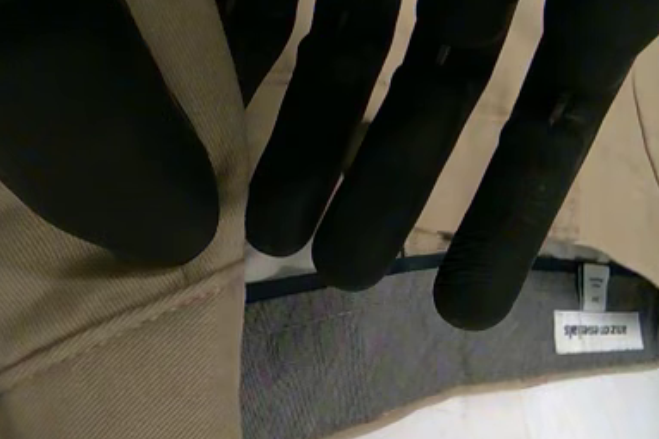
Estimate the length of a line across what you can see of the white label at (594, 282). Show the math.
Physical size ≈ 2.1 cm
Edge pixels: (593, 311), (596, 264)
Apparent size = √((596 − 593)² + (311 − 264)²) = 47 px
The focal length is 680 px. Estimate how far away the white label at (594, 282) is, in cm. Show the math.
Distance from the camera = focal length × physical size / apparent size = 680 × 2.1 / 47 = 30.4 cm
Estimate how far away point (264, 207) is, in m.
0.126
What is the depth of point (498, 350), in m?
0.244
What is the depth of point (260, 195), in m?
0.126
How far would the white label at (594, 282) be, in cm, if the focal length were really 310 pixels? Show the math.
Distance from the camera = focal length × physical size / apparent size = 310 × 2.1 / 47 = 13.9 cm
